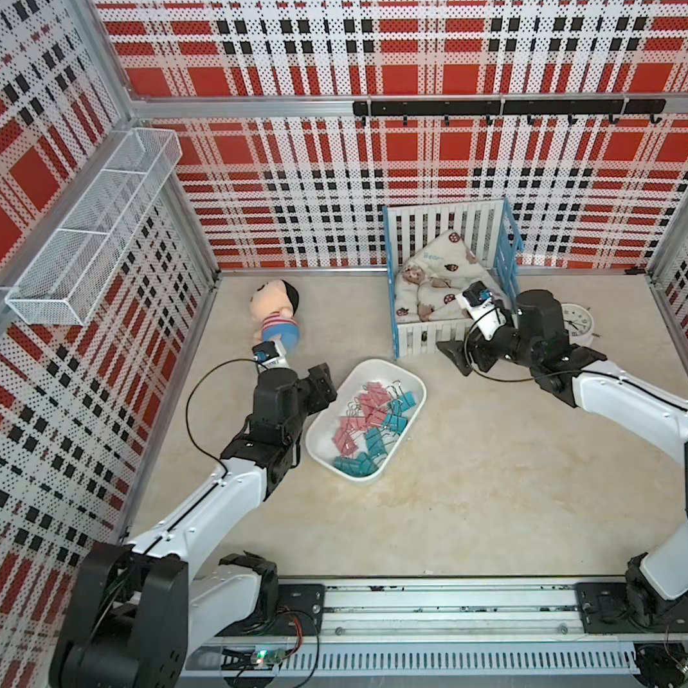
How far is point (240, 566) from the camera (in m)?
0.653
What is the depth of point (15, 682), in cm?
66.3
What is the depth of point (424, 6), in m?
0.798
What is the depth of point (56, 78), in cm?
75.3
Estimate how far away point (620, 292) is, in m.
1.211
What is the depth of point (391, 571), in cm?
79.2
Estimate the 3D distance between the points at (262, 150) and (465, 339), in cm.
61.9
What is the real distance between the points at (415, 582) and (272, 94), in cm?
93.1
